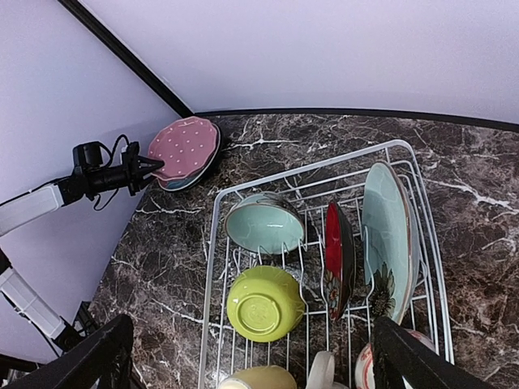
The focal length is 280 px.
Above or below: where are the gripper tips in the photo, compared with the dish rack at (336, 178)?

below

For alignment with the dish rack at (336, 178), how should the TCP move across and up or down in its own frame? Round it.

6 inches right, then 4 inches down

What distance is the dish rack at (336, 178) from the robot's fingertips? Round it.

17 inches

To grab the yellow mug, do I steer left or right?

right

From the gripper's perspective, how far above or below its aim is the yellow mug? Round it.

10 inches down

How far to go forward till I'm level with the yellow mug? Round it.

4 inches

